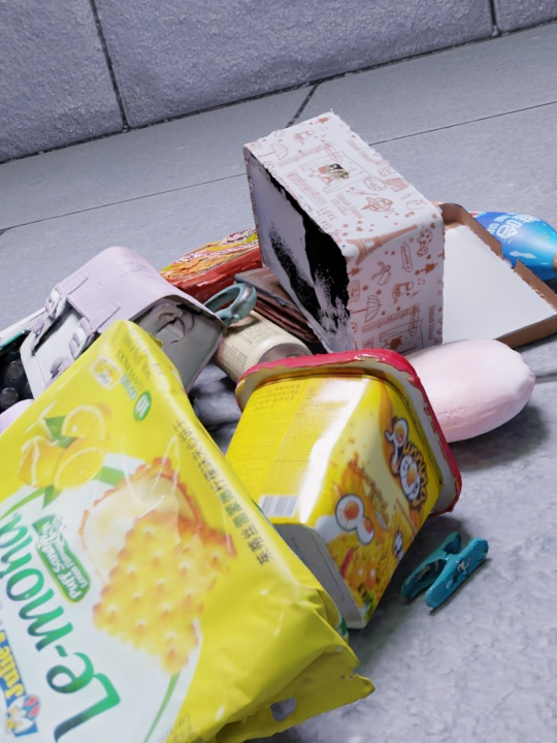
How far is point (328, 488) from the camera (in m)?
0.455
